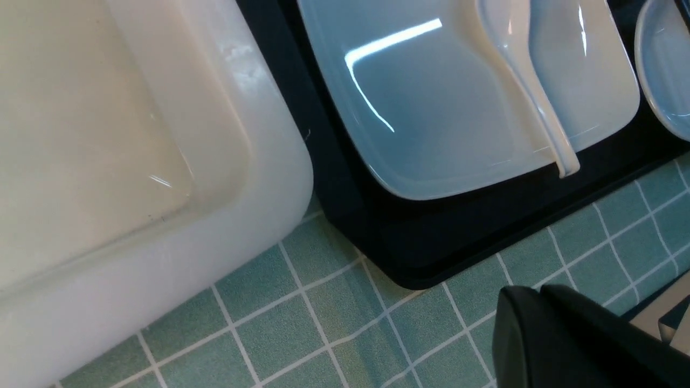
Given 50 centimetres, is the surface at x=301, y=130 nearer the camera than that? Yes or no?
Yes
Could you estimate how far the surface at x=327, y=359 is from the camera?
~31.2 centimetres
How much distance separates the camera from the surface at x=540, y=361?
~8.8 centimetres
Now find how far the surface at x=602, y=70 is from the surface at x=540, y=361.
~35.7 centimetres
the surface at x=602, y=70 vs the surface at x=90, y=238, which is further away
The surface at x=602, y=70
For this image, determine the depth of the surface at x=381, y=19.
~34.0 centimetres
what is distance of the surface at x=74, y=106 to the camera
~28.0 centimetres
